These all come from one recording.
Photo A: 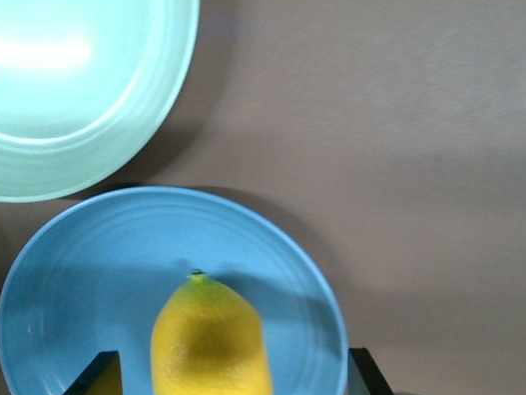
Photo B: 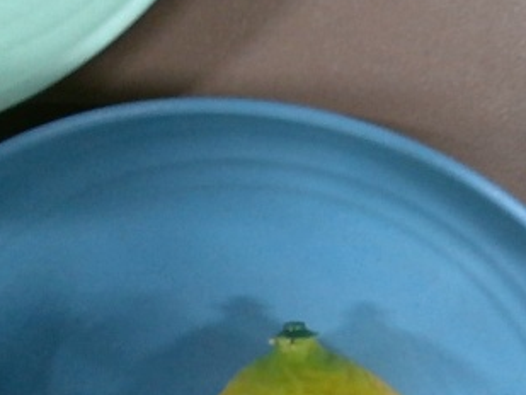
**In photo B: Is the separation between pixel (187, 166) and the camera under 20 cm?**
Yes

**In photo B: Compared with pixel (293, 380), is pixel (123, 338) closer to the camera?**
No

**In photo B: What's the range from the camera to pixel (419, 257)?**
13.4 cm

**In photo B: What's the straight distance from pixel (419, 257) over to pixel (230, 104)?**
4.9 cm

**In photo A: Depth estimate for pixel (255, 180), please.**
21.2 cm

